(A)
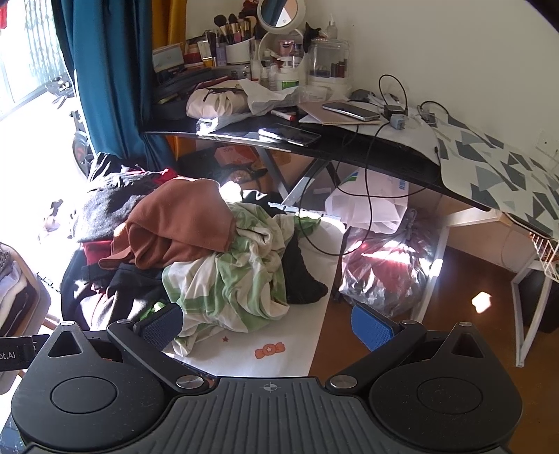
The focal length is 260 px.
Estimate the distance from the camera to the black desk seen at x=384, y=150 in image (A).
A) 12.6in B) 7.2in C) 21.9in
C
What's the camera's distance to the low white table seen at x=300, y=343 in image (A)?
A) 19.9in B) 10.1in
A
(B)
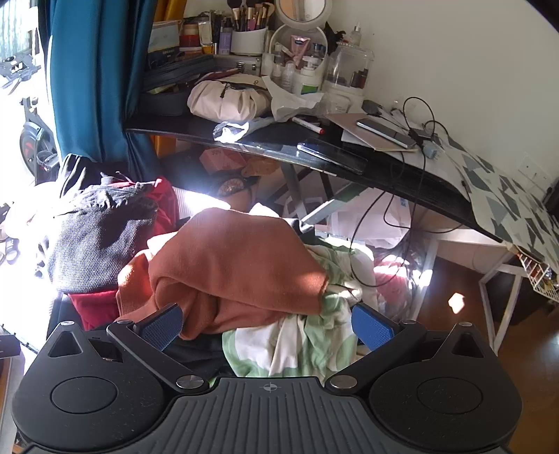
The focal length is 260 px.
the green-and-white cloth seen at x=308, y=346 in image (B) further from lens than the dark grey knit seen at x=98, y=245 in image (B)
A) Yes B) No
B
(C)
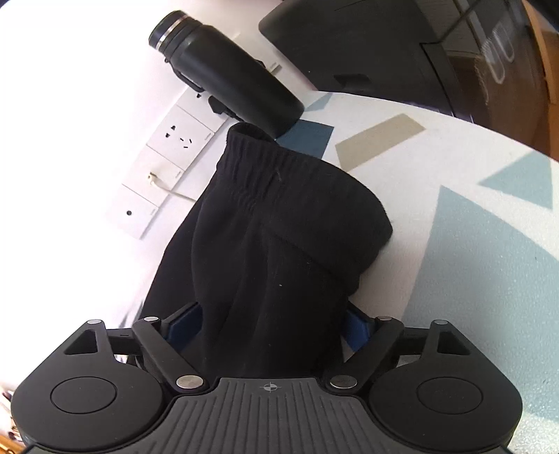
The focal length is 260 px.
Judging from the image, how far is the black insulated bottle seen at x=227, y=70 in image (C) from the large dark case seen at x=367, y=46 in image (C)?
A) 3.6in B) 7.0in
B
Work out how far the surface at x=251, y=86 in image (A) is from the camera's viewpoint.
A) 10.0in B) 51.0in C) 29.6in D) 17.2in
C
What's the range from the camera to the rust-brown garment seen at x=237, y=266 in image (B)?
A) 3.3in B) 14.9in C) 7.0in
B
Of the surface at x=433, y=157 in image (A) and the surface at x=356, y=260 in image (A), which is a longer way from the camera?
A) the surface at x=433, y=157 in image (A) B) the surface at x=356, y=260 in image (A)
B
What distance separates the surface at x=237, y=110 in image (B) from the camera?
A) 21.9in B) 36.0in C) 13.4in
A
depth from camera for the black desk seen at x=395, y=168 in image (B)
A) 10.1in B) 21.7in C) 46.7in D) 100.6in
B
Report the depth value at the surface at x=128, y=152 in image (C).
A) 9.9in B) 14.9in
B
